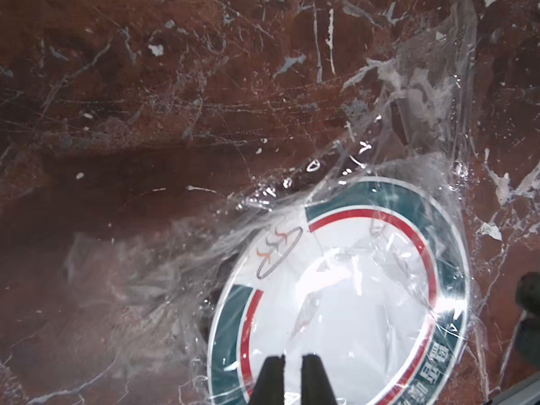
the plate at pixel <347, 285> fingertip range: 10.9 centimetres
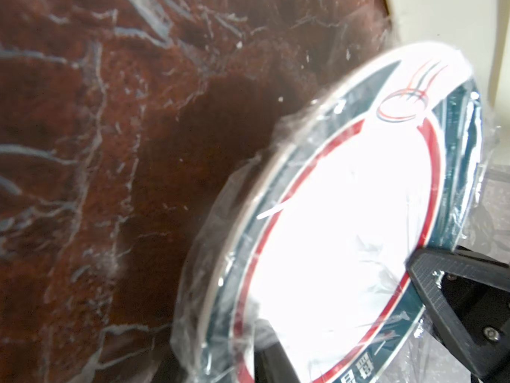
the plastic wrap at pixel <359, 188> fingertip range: 8.4 centimetres
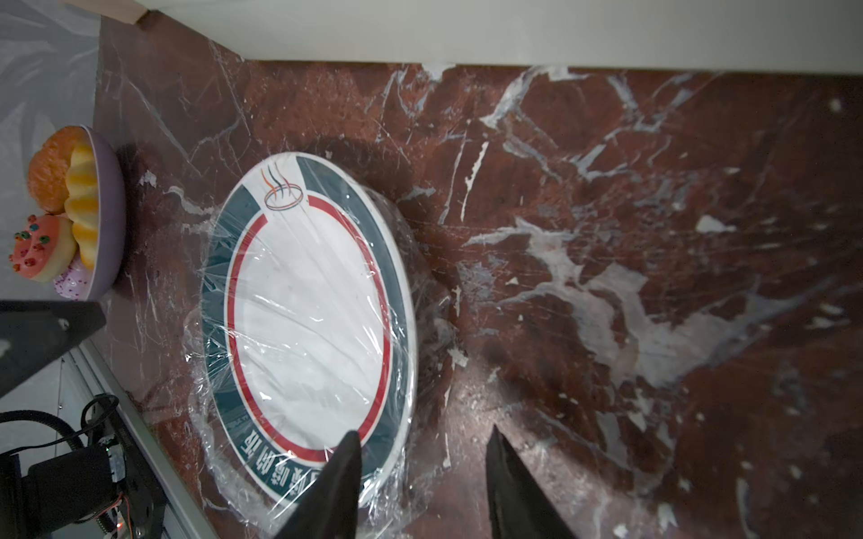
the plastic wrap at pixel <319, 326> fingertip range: 9.8 centimetres
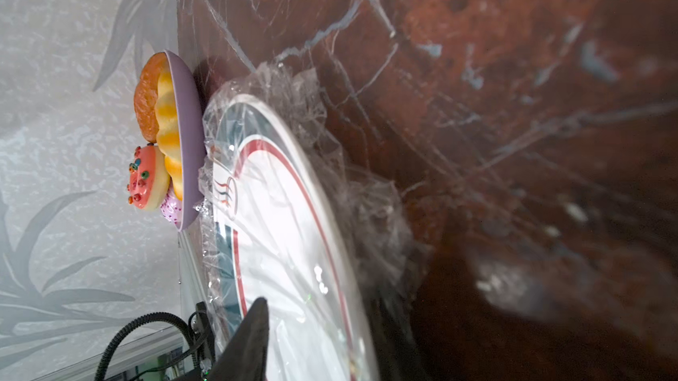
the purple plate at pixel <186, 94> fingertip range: 23.1 centimetres
